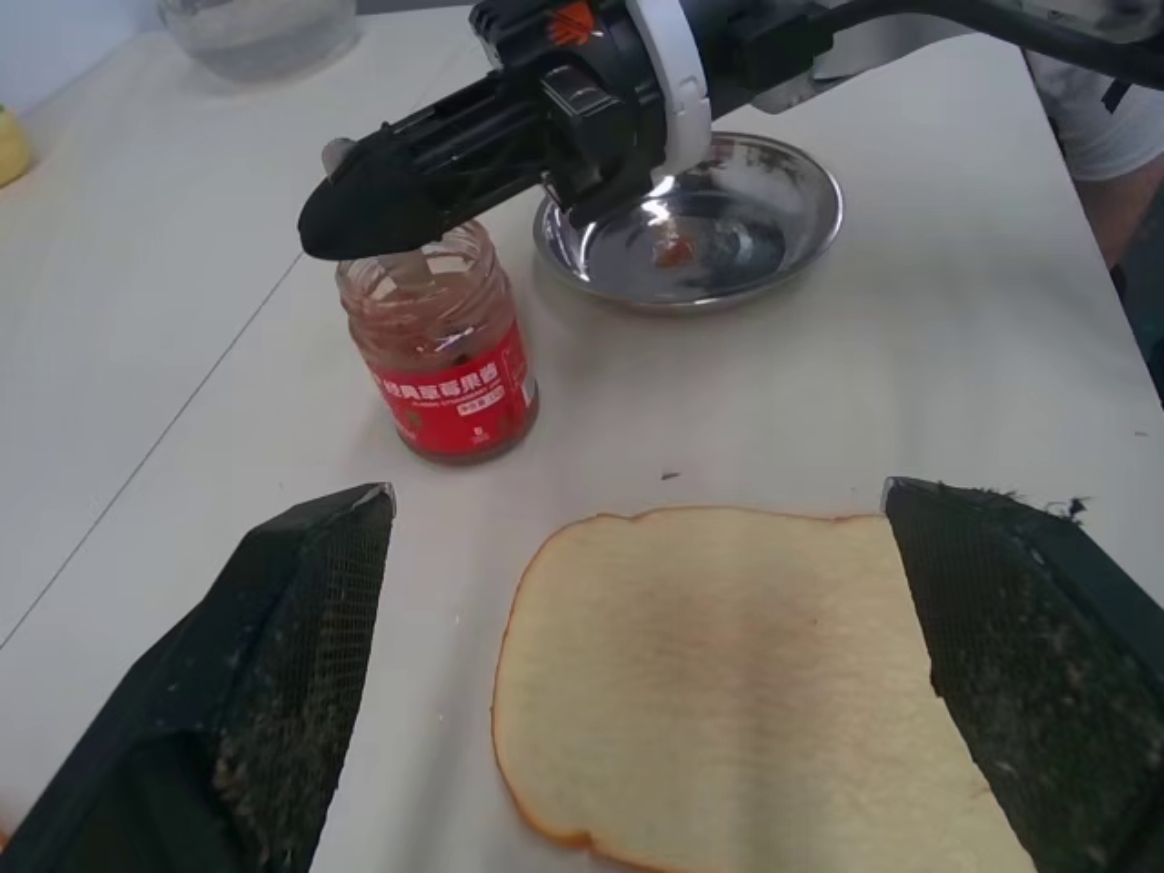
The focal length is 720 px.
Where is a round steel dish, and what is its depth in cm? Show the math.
Pixel: (733, 226)
Edge pixels: (566, 281), (832, 177)
Size in pixels = √((832 − 566)² + (281 − 177)²) = 286 px
Real size ≈ 13.3 cm
Depth = focal length × real size / size in pixels = 720 × 13.3 / 286 = 33.5 cm
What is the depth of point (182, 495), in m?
0.314
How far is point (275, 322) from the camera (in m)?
0.383
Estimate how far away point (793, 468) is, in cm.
26.4
